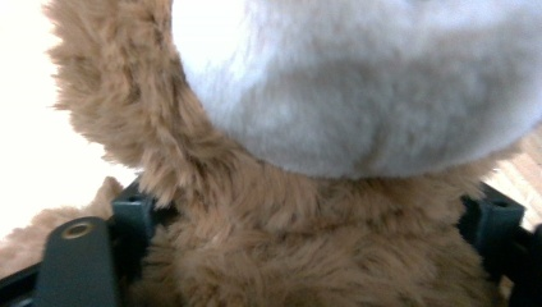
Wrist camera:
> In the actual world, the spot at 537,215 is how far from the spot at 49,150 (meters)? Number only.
0.233
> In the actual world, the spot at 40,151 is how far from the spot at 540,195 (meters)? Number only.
0.241
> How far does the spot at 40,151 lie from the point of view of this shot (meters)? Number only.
0.134
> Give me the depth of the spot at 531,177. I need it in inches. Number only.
5.3
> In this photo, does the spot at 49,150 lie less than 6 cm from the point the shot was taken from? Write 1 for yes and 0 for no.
0
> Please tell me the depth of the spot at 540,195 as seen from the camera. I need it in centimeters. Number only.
13.2
